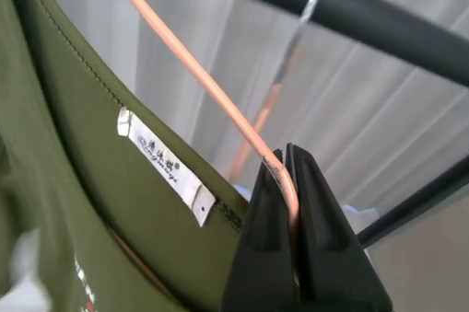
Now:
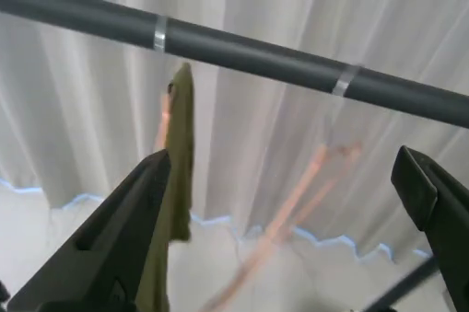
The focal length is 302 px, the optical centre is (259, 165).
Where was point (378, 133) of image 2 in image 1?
[320, 91]
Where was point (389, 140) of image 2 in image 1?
[330, 99]
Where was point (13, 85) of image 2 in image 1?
out of view
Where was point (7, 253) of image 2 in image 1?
out of view
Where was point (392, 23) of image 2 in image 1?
out of view
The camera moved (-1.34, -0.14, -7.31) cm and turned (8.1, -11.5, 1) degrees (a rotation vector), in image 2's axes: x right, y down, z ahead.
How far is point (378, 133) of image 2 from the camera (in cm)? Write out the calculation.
In image 1: (320, 91)
Lens distortion: small
Corrected for the turn = (320, 91) rotated by (-8.1, 11.5, -1) degrees = (383, 130)
Disparity in x = 383 - 378 = 5 px, too small to triangulate
Depth by eye ≈ 100.6 cm
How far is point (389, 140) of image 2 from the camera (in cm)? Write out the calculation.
In image 1: (330, 99)
Lens distortion: small
Corrected for the turn = (330, 99) rotated by (-8.1, 11.5, -1) degrees = (395, 138)
Disparity in x = 395 - 389 = 6 px, too small to triangulate
Depth by eye ≈ 102.5 cm
